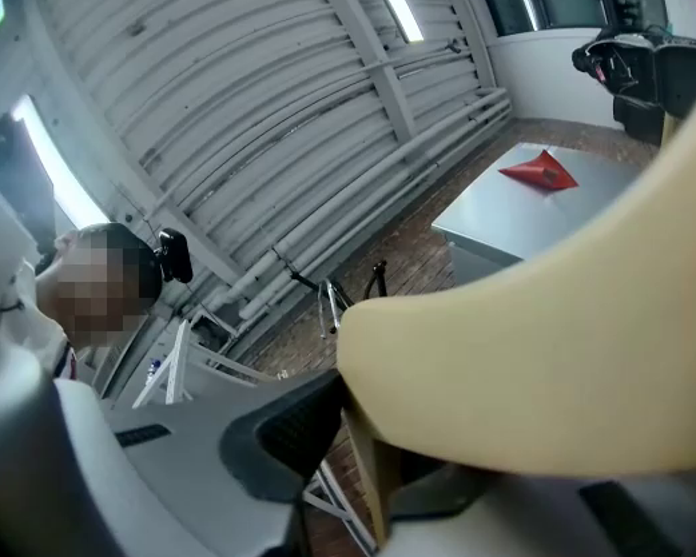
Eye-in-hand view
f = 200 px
In three-dimensional space, how far apart are point (x=426, y=102) and point (x=289, y=108)?
Options: 4.1 m | 2.5 m | 6.8 m | 1.5 m
=> 1.5 m
I'd like the distance from the camera to point (x=282, y=102).
Options: 1.2 m | 2.1 m
=> 1.2 m
Give the 3D distance separating point (x=282, y=102) and point (x=484, y=178).
Options: 0.8 m | 1.6 m
=> 1.6 m
